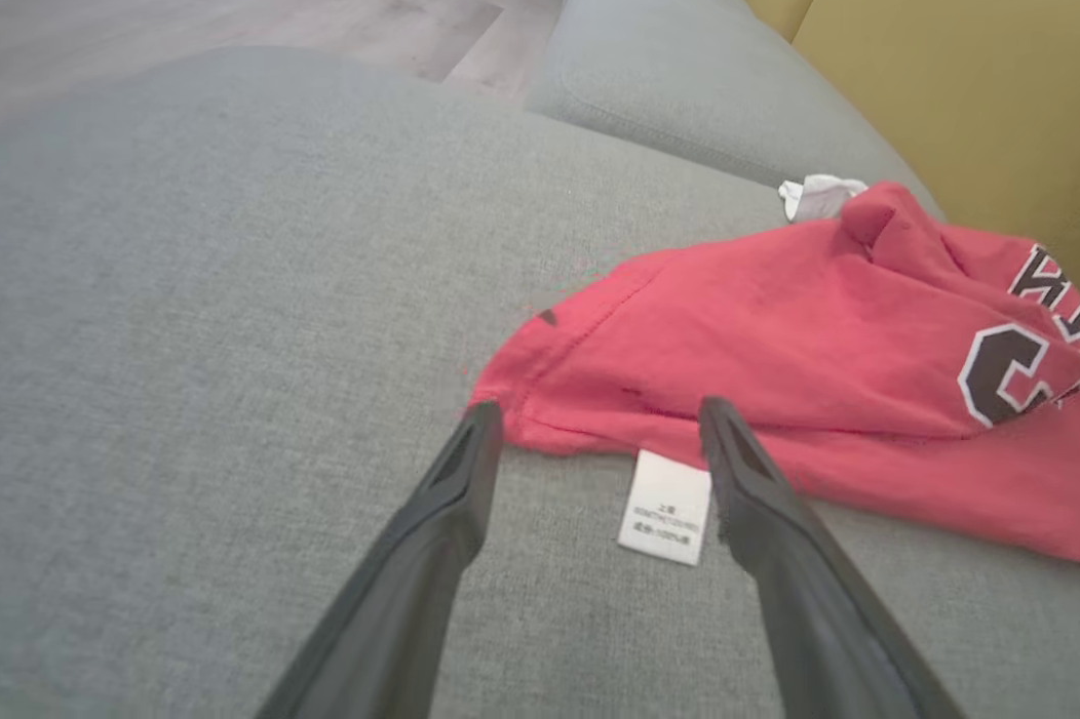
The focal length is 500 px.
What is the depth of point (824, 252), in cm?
24.6
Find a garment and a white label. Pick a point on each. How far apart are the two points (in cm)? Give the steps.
Garment: at (942, 399), depth ≈ 20.2 cm
White label: at (664, 517), depth ≈ 16.0 cm
Offset in the image plane ≈ 12.4 cm
Depth offset = 20.2 - 16.0 = 4.2 cm
Straight-line distance = sqrt(offset in the image plane^2 + depth offset^2) = sqrt(12.4^2 + 4.2^2) = 13.1 cm
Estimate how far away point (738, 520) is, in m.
0.084
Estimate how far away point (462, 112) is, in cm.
32.8
